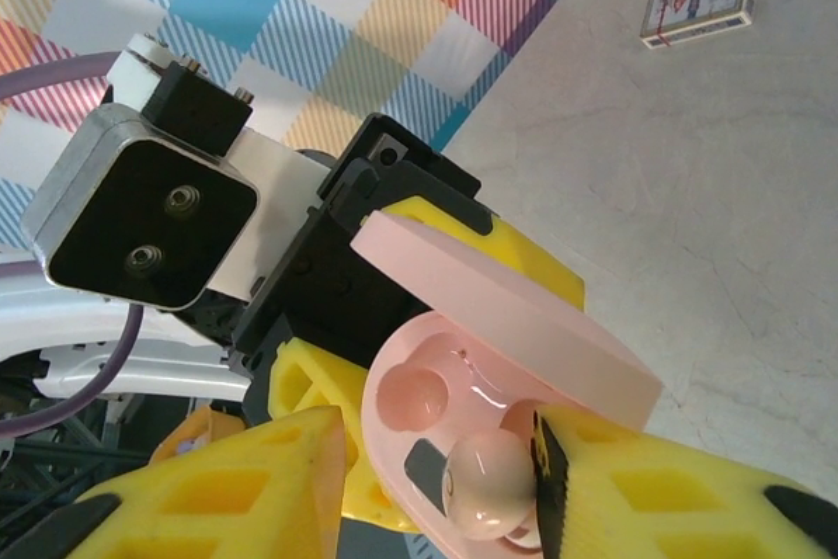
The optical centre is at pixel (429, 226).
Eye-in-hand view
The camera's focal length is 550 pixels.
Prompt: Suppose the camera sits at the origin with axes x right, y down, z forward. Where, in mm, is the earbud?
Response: 9, 40, 87

